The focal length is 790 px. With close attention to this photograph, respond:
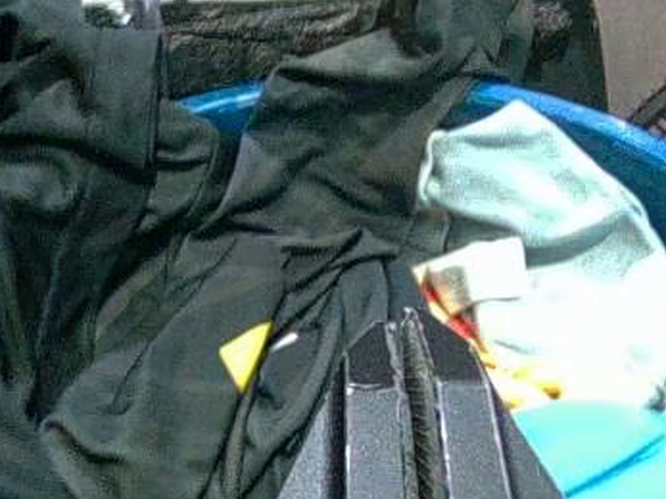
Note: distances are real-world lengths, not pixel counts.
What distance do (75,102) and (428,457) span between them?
0.773 feet

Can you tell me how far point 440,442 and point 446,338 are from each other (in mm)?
18

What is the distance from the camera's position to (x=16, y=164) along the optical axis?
27.5cm

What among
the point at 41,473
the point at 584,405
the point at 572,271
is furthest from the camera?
the point at 572,271

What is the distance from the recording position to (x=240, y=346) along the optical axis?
280 mm

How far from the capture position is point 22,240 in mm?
262

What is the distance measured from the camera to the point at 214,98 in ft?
1.03

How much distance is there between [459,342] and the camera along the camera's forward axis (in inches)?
3.72

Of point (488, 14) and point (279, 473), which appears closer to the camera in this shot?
point (279, 473)

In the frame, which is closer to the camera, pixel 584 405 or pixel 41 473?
pixel 41 473

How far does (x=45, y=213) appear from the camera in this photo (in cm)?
26.9

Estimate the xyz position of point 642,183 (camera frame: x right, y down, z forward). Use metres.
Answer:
(0.118, -0.025, 0.299)

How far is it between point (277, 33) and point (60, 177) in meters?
0.11

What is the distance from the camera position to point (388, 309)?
0.29m

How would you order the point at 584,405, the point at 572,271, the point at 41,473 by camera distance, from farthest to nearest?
1. the point at 572,271
2. the point at 584,405
3. the point at 41,473

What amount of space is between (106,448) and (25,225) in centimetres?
8.3

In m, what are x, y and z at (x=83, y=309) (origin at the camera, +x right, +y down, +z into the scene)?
(-0.094, 0.023, 0.286)

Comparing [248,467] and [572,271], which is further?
[572,271]

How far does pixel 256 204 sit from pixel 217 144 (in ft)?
0.10

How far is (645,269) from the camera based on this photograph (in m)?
0.29

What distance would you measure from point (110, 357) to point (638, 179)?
209 mm

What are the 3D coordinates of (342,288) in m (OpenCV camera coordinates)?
(0.003, 0.015, 0.300)

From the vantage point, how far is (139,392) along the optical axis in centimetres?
26.0
